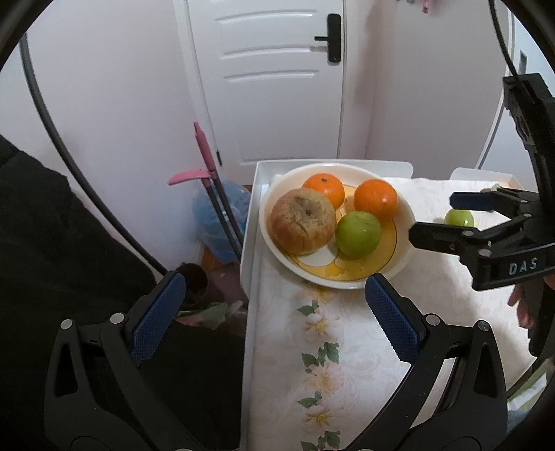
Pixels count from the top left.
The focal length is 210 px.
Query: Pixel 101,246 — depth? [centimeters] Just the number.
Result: 28.7
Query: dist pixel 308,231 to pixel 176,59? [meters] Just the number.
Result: 1.062
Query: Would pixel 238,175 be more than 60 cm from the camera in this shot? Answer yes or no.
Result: Yes
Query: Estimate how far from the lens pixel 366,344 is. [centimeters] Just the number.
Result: 17.0
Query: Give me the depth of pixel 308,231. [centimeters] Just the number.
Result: 20.0
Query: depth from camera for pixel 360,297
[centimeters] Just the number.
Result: 20.6
